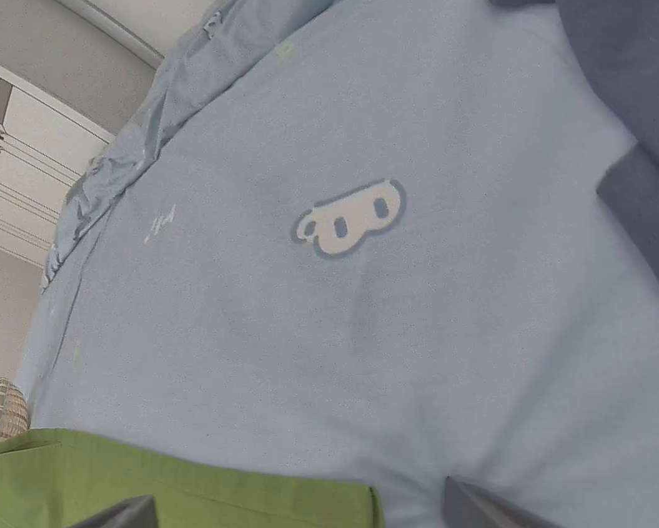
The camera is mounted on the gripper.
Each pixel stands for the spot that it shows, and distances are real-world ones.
What distance is there between point 283,429 and point 407,174? -> 4.5 inches
Is point 253,140 in front of point 247,96, as seen from the camera? Reply YES or NO. -> YES
I want the depth gap: how far behind point 283,429 is point 407,174? -> 1.2 inches
